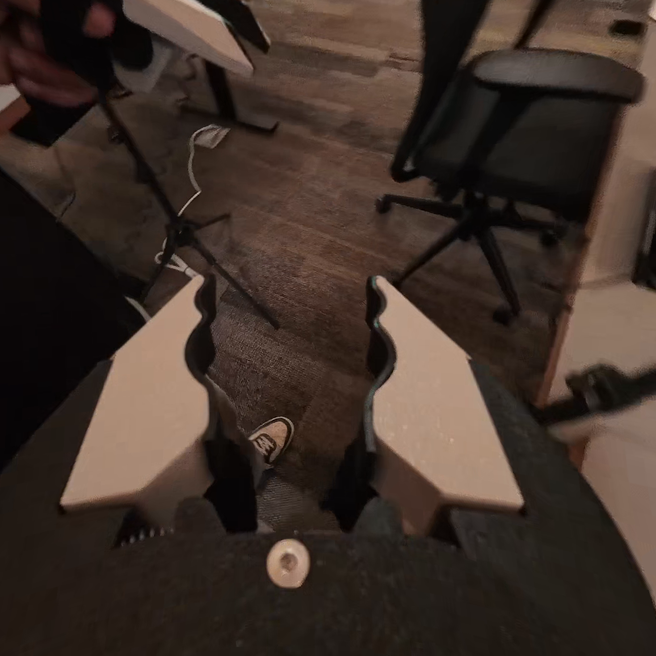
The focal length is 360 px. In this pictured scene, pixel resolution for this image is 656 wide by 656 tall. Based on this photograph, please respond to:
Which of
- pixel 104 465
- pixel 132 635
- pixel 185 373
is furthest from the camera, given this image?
pixel 185 373

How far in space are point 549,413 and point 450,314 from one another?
0.906 m

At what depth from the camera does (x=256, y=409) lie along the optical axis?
3.920 feet

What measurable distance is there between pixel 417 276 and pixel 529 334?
0.417 metres

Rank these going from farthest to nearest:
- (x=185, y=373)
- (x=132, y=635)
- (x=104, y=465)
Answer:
(x=185, y=373) → (x=104, y=465) → (x=132, y=635)

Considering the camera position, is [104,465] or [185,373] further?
[185,373]

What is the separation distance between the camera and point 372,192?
156.2cm

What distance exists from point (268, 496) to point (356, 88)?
194.2cm

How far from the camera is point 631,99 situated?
579mm

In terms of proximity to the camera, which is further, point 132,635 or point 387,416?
point 387,416

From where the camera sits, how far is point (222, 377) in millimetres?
1242

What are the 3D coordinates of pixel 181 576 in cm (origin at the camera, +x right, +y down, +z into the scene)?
(-2.0, 3.3, 4.8)

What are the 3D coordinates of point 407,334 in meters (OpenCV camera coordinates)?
(0.022, 0.002, 0.103)

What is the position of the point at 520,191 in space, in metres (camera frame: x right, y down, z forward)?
(0.420, -0.304, 0.826)

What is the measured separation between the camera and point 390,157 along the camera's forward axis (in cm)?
164.2

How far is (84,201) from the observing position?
1602 millimetres

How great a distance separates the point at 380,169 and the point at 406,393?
170.7cm

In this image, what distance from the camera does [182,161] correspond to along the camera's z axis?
5.526 ft

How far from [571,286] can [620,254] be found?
9.3 cm

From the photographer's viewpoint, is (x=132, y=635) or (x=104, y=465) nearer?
(x=132, y=635)

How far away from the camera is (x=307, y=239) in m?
1.472

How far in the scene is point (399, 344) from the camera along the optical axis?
99 millimetres

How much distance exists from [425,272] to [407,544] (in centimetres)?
140.2
